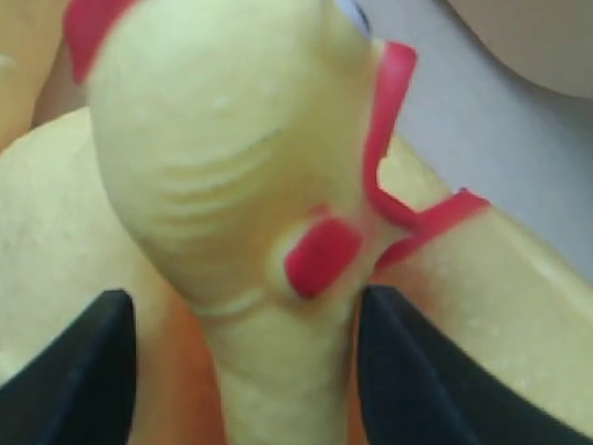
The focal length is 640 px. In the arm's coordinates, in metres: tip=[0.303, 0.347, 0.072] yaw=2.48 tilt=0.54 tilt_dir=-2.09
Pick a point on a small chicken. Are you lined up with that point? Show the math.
Small chicken: pixel (224, 137)
Where the gripper would land: (245, 333)
Gap right in the picture: about -0.001 m
Gap up in the picture: about 0.031 m
Picture right, in the arm's axes = (cos(yaw), sin(yaw)) = (cos(2.48), sin(2.48)) = (-0.789, 0.614)
Picture up, in the arm's axes = (-sin(yaw), cos(yaw)) = (-0.614, -0.789)
Move = gap right * picture right + gap up * picture up = -0.001 * (-0.789, 0.614) + 0.031 * (-0.614, -0.789) = (-0.018, -0.025) m
Goal = tip + move = (0.303, 0.347) + (-0.018, -0.025) = (0.285, 0.322) m
Length of the move = sqrt((-0.018)^2 + (-0.025)^2) = 0.031 m
Lined up (within 0.02 m)? 0.031 >= 0.02, so no
